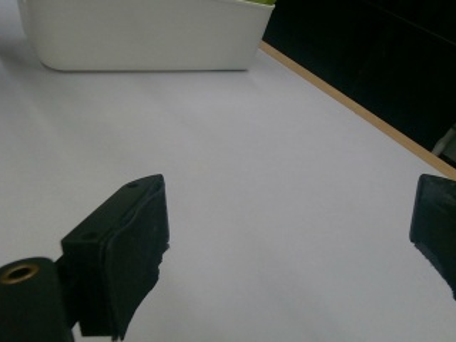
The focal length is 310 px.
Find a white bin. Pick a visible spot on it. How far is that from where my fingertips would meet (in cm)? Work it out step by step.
Where the fingertips would meet: pixel (286, 188), depth: about 11.2 cm
White bin: pixel (89, 34), depth: about 29.4 cm
Forward = object depth - fingertip depth = 29.4 - 11.2 = 18.2 cm
Right of the fingertips: about -17.4 cm
Down from the fingertips: about -13.7 cm
Distance = sqrt(forward^2 + right^2 + down^2) = sqrt(18.2^2 + (-17.4)^2 + (-13.7)^2) = 28.7 cm
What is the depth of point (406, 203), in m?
0.326
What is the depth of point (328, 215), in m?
0.270
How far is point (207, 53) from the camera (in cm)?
38.9
